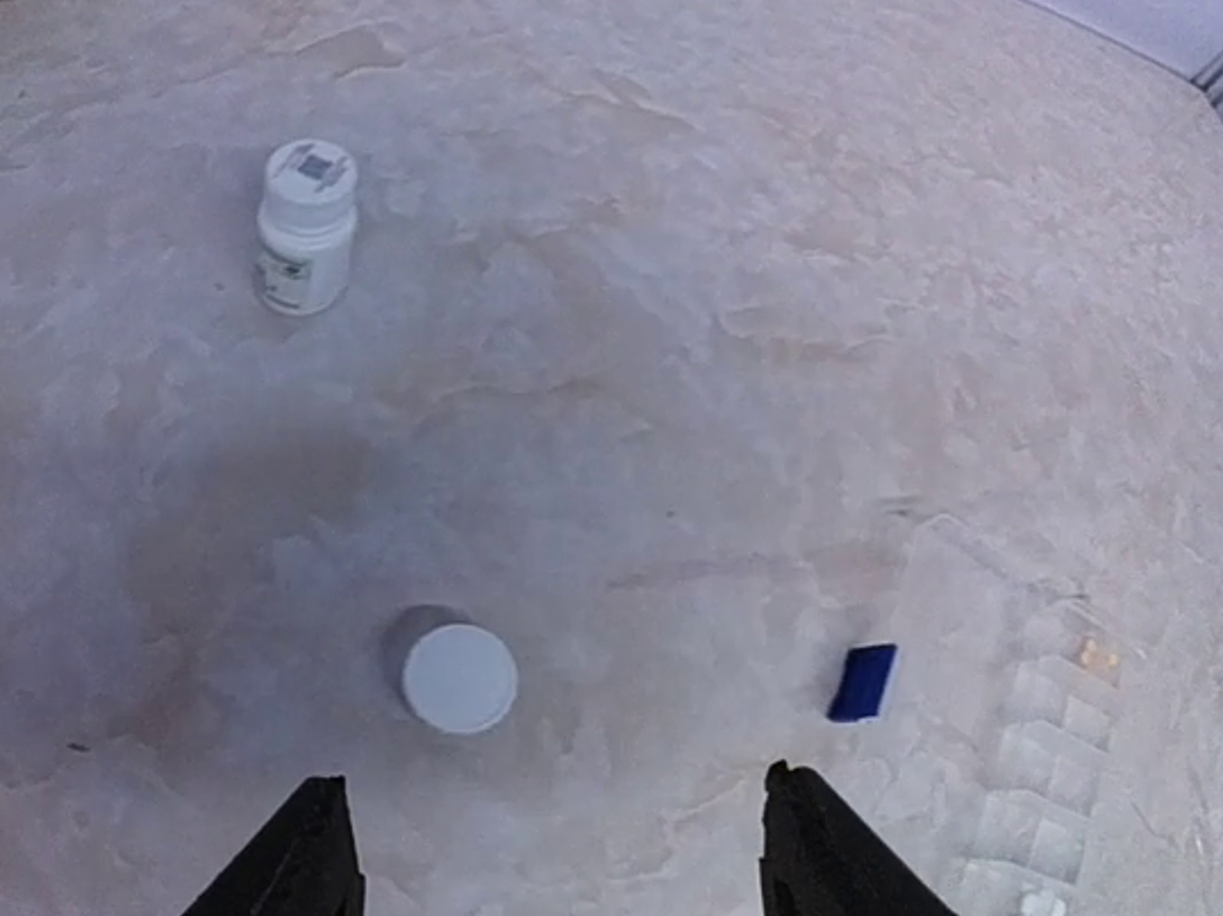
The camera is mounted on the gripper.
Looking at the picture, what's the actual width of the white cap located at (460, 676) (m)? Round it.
About 0.03 m across.
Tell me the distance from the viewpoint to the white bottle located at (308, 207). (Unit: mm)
202 mm.
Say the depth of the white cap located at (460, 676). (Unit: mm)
Maybe 198 mm.
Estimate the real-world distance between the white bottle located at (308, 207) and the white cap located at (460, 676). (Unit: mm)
129 mm
